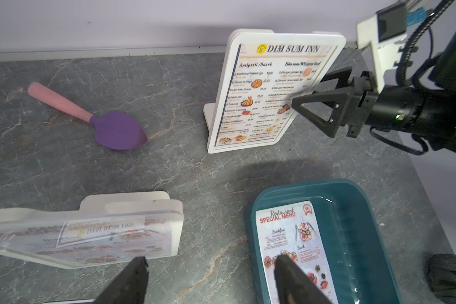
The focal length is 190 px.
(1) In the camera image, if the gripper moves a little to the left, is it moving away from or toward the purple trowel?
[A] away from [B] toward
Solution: [B] toward
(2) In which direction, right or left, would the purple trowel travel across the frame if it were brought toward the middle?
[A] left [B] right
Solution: [B] right
